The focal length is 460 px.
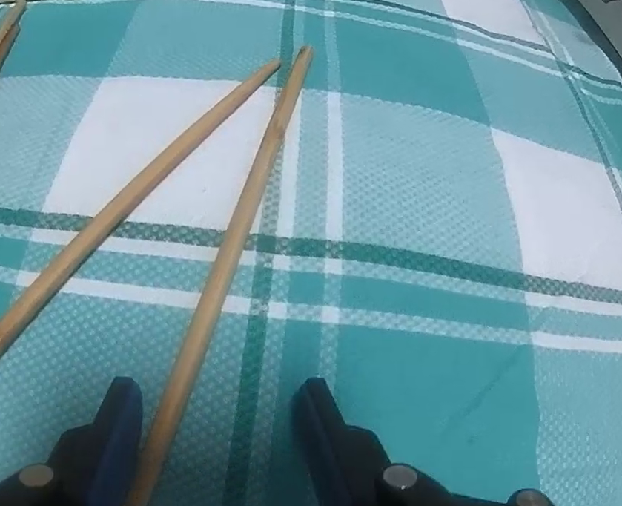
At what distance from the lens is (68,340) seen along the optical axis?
119mm

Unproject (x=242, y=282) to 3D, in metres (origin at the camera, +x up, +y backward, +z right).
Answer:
(-0.009, -0.139, -0.021)

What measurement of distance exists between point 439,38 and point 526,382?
18.6 cm

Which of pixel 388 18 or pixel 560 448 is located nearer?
pixel 560 448

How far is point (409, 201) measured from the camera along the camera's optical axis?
0.549 ft

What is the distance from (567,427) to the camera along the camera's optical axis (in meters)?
0.134

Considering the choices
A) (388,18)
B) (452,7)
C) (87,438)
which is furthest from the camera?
(452,7)

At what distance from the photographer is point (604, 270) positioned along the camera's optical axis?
0.172 m

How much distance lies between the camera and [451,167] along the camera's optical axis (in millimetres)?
181

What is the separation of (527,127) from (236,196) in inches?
6.01

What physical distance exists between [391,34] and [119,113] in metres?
0.148

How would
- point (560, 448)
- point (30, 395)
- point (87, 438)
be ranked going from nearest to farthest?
point (87, 438), point (30, 395), point (560, 448)

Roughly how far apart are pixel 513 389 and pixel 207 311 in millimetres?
104

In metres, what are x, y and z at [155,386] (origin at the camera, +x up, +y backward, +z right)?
(-0.038, -0.118, -0.043)

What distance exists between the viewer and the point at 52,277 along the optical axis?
12.5 centimetres

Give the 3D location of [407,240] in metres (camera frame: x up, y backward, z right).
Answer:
(0.005, -0.158, 0.034)

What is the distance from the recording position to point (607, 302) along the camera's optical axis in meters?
0.164

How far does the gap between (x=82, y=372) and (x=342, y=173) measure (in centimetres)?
11.2

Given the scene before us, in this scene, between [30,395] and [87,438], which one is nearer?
[87,438]

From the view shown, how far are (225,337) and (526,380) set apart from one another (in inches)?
4.03

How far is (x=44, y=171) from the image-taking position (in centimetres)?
14.6

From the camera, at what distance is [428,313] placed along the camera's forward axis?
5.74 inches

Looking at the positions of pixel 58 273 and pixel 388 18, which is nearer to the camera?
pixel 58 273
